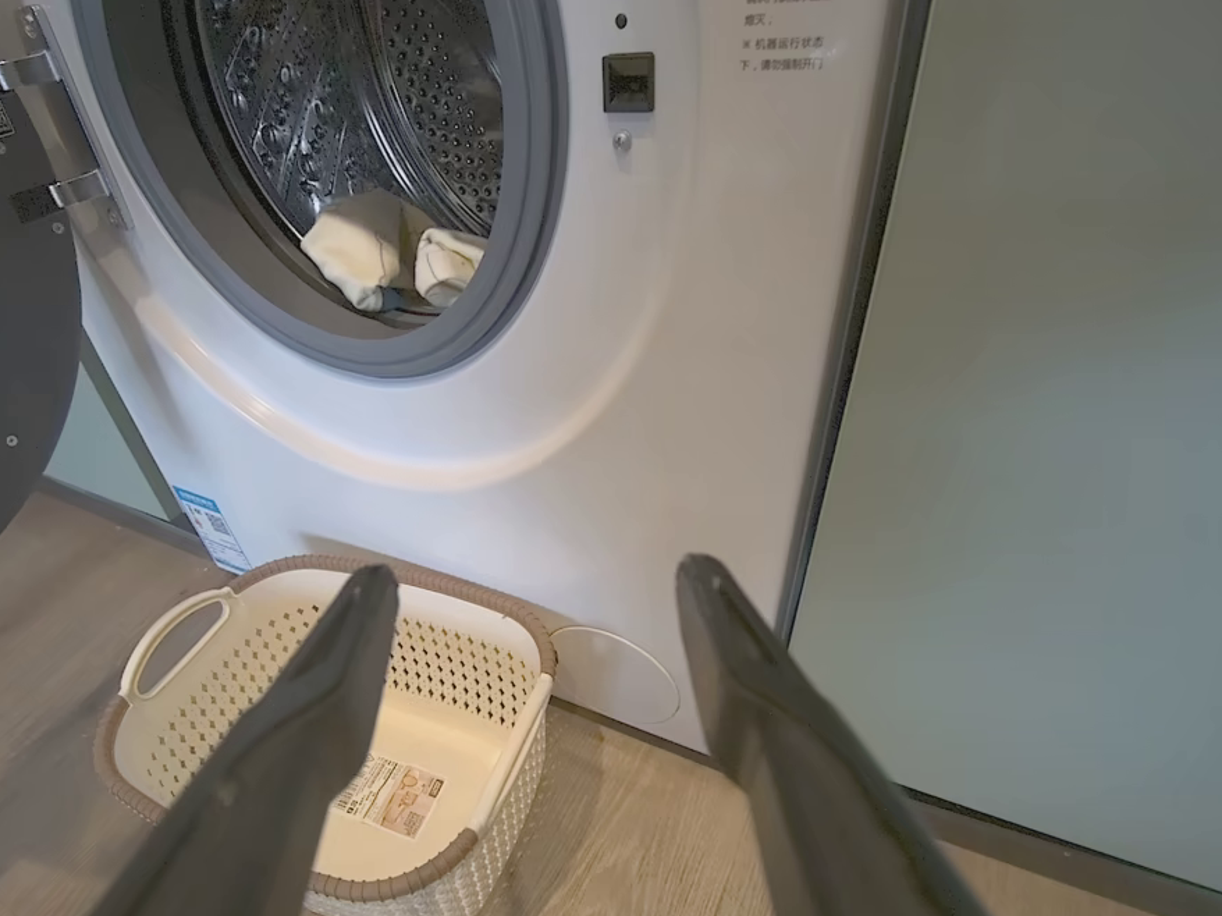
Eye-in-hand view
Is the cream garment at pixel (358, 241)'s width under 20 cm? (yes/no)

yes

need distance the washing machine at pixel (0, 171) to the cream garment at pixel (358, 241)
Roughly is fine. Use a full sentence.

In the real scene, the washing machine at pixel (0, 171) and the cream garment at pixel (358, 241) are separated by 23 cm, point to point.

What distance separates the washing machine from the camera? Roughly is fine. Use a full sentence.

Judging by eye, the washing machine is 44 cm from the camera.

